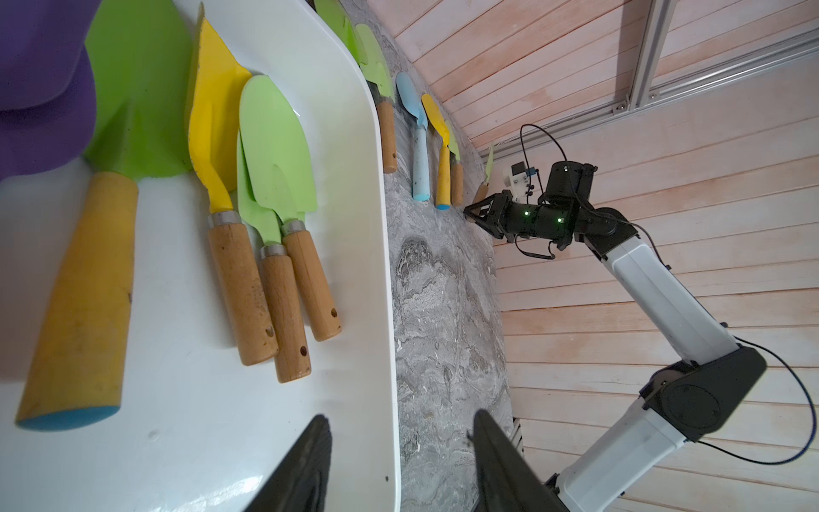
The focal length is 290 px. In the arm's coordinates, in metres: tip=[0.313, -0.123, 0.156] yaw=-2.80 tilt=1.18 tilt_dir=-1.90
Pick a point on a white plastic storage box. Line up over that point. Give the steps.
White plastic storage box: at (376, 284)
Going straight down, the gripper lands at: (205, 403)
Error right in the picture ≈ 0.080 m
Error up in the picture ≈ 0.075 m
Picture right, in the arm's axes = (cos(yaw), sin(yaw)) = (cos(-2.80), sin(-2.80)) = (-0.942, -0.335)
Picture up, in the arm's axes = (-sin(yaw), cos(yaw)) = (0.335, -0.942)
Move = error right * picture right + error up * picture up = 0.080 * (-0.942, -0.335) + 0.075 * (0.335, -0.942) = (-0.050, -0.097) m
Goal = tip + move = (0.313, -0.123) + (-0.050, -0.097) = (0.263, -0.220) m
Distance to move = sqrt((-0.050)^2 + (-0.097)^2) = 0.109 m
Lined up already (within 0.02 m)? 0.109 >= 0.02, so no
